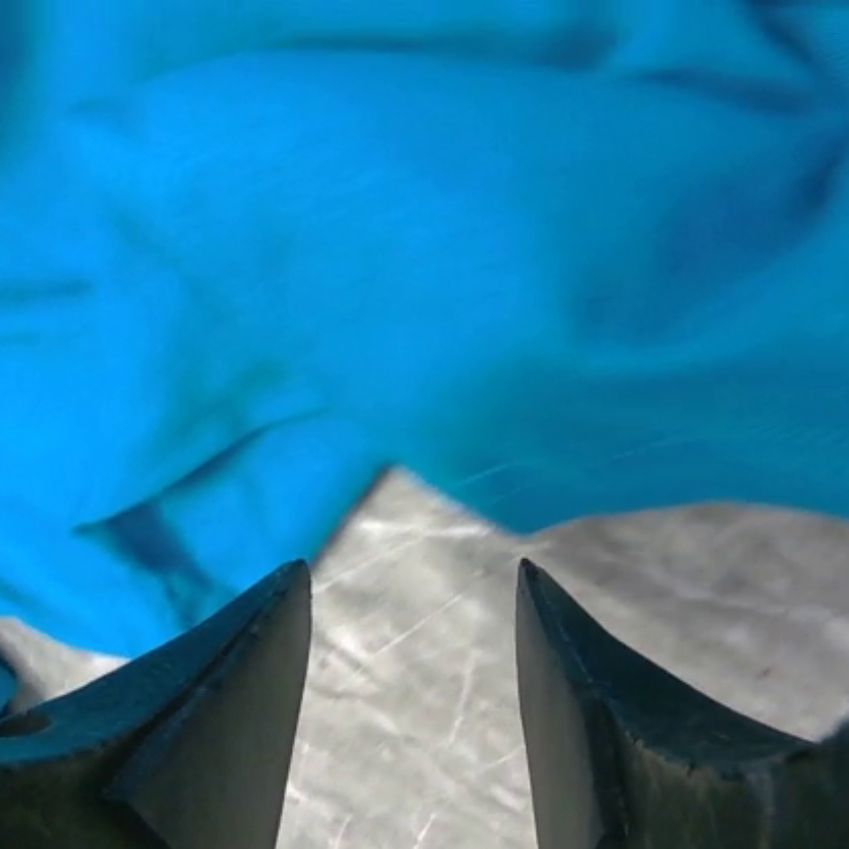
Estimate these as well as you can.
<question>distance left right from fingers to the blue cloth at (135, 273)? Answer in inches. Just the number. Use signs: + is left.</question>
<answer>+2.4</answer>
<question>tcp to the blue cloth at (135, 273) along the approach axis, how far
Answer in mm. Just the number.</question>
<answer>62</answer>
